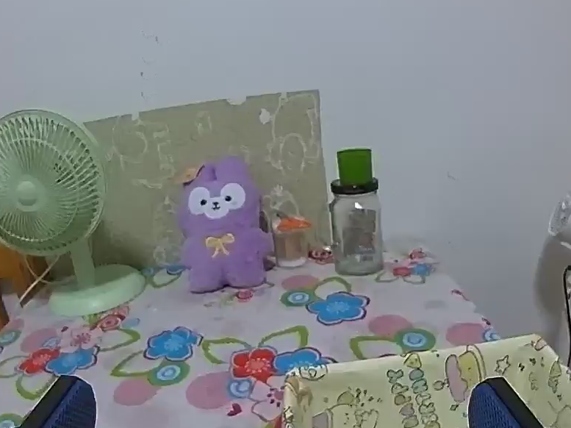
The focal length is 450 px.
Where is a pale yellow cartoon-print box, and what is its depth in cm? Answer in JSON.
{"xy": [356, 407], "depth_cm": 31.2}
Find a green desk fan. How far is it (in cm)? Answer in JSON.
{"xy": [37, 174], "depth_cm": 54.5}
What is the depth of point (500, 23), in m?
0.69
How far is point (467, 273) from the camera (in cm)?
85.0
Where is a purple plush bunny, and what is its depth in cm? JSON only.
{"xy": [225, 243], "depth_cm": 68.3}
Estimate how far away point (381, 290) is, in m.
0.63
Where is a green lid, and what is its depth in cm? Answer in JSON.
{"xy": [356, 170], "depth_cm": 64.9}
